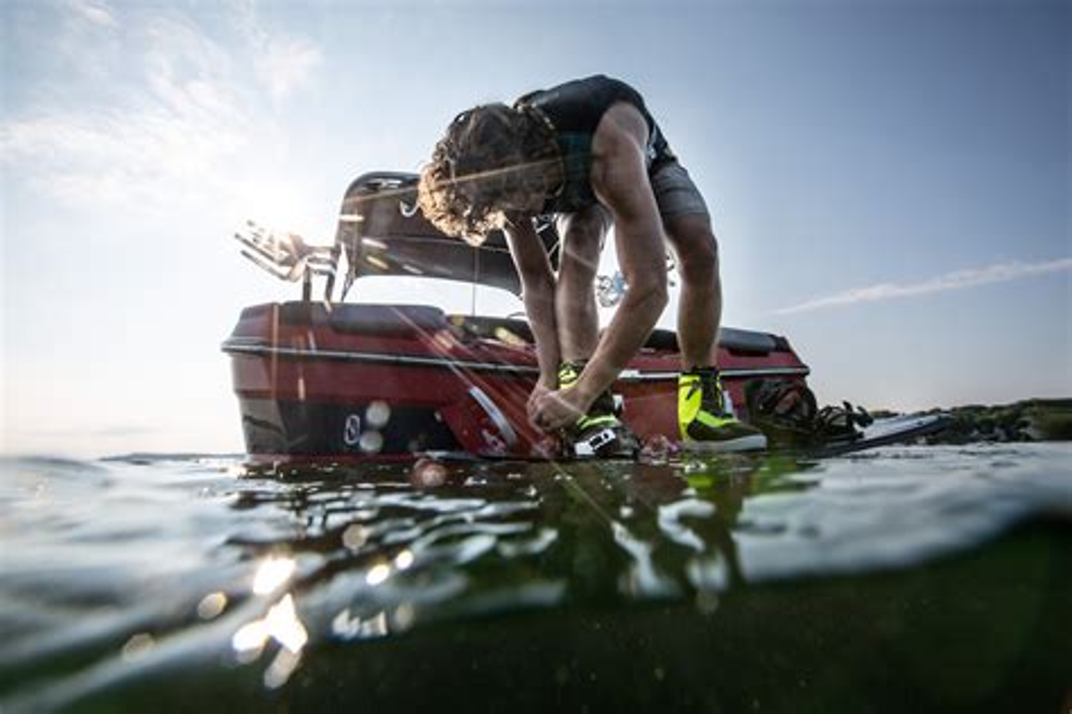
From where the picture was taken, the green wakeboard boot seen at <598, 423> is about 2.13 m away.
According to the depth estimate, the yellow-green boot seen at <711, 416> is 2.31 m from the camera.
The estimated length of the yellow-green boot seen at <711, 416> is 0.32 m.
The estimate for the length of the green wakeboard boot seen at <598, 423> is 0.32 m.
